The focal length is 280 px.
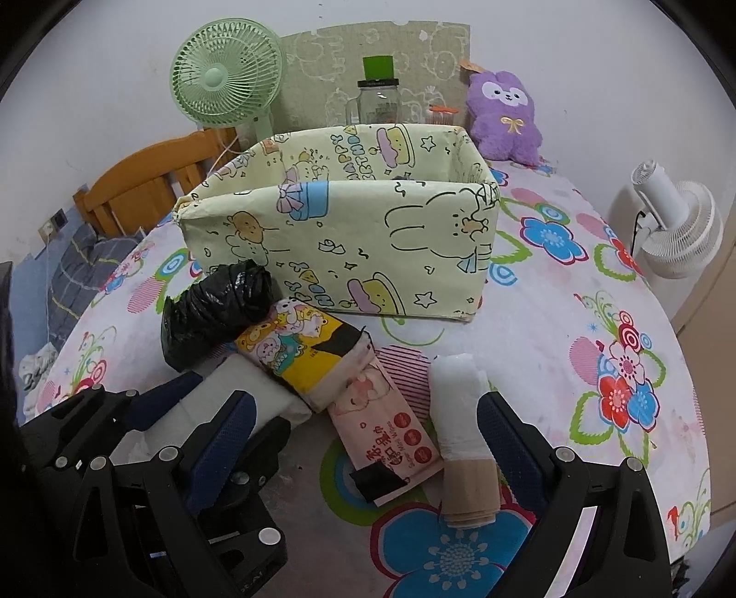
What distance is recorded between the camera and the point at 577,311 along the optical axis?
0.594ft

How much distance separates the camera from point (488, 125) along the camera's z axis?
14.96 inches

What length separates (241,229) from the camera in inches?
5.89

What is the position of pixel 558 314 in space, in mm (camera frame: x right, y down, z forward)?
(147, 0, 181)

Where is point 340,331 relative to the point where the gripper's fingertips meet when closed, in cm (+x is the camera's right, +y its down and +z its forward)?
(-1.5, -2.8, 2.5)

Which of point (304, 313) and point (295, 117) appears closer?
point (304, 313)

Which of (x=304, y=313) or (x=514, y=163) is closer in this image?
(x=304, y=313)

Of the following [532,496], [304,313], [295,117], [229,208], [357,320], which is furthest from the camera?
[295,117]

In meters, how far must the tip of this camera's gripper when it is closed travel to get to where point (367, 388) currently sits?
0.023

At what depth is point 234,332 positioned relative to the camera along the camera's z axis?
179 millimetres

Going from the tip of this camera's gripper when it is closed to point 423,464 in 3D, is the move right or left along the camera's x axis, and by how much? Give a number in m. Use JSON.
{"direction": "right", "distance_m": 0.027}

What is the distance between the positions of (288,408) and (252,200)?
4.28 inches

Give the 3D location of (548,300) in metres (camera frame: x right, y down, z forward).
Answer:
(0.144, -0.011, 0.191)

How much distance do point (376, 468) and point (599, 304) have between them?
0.220m

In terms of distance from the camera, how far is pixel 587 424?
0.124 m

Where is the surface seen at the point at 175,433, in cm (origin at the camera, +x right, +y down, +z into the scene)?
(-9.7, 6.0, 11.2)

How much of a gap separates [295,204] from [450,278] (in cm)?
9.3

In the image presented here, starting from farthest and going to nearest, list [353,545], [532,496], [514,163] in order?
[514,163], [353,545], [532,496]

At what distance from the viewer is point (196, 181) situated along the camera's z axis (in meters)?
0.641

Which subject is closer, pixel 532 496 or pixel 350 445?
pixel 532 496

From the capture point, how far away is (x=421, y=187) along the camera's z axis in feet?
0.387

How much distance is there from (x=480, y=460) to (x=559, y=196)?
1.270 feet

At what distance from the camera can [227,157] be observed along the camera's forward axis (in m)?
0.573

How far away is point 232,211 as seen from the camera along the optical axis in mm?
136

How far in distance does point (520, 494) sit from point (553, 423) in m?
0.088

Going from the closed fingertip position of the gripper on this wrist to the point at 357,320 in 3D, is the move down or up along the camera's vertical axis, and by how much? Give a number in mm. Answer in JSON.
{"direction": "up", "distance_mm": 33}

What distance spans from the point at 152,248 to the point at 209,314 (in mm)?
279
